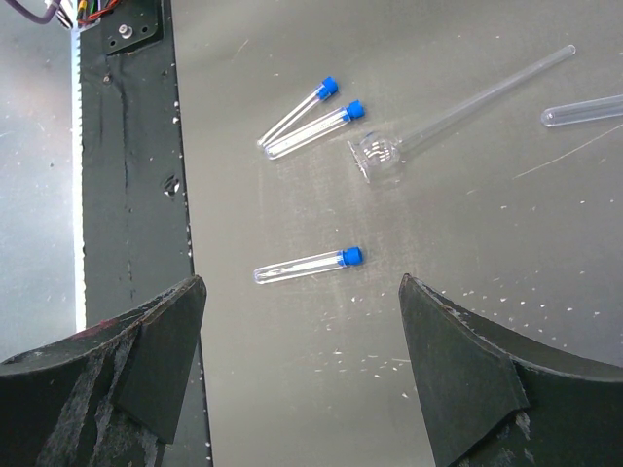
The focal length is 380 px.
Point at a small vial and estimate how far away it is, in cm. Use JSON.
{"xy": [334, 121], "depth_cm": 31.1}
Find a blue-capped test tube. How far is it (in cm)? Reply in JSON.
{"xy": [327, 88], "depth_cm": 31.1}
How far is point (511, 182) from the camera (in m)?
0.266
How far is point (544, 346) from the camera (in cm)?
8.4
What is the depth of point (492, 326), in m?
0.096
